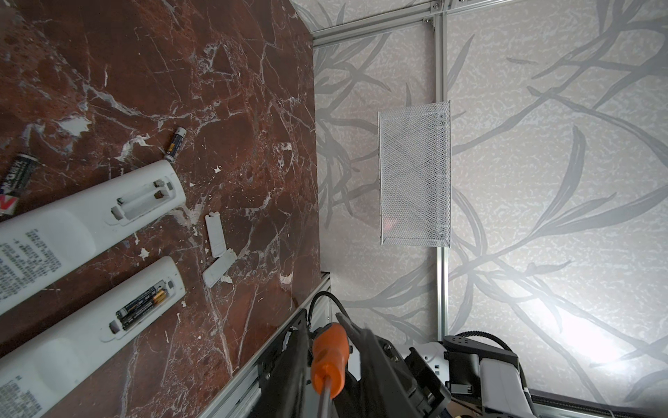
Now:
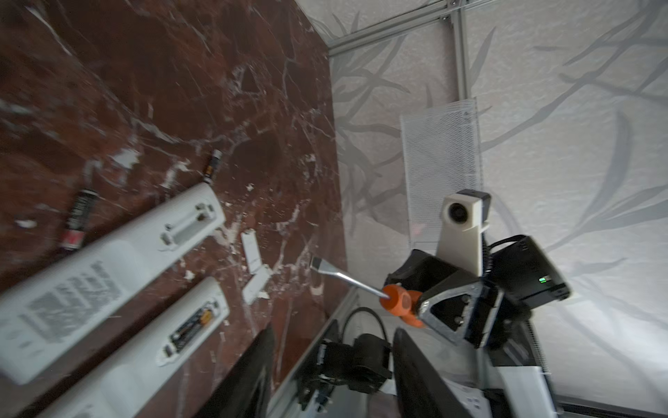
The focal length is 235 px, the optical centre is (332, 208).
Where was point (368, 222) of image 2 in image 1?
[343, 216]
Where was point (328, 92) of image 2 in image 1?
[310, 82]
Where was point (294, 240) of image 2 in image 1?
[263, 227]
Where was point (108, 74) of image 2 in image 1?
[55, 34]
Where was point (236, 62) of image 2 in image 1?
[208, 39]
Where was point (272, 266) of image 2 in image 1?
[238, 252]
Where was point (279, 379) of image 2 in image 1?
[239, 363]
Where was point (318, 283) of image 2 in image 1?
[287, 272]
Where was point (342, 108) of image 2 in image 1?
[324, 100]
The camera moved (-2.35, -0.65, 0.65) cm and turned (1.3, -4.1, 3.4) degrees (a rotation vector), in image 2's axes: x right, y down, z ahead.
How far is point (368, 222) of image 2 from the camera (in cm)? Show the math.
Match in image 1: (343, 216)
Lens distortion: small
Without the rotation = (343, 216) rotated by (-1.3, 4.1, -3.4) degrees = (361, 220)
Parallax in x = 361 - 368 = -7 px, too small to triangulate
Estimated depth ≈ 78.5 cm
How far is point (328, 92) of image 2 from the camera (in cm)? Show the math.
Match in image 1: (310, 82)
Lens distortion: small, but non-square pixels can throw off triangulation
Estimated depth ≈ 67.4 cm
